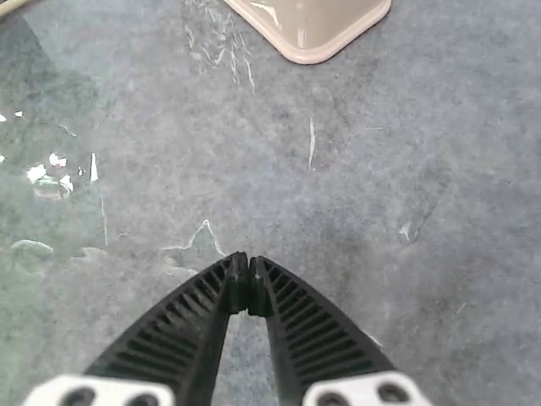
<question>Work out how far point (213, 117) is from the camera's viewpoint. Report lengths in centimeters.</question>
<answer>20.1</answer>
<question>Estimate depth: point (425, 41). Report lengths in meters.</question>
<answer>0.201</answer>
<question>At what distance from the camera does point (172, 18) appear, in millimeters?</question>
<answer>229</answer>
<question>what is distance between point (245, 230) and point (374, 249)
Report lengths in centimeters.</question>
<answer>5.8</answer>
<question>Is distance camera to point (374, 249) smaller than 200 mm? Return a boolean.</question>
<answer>true</answer>
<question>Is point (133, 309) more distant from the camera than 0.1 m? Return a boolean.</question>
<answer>true</answer>
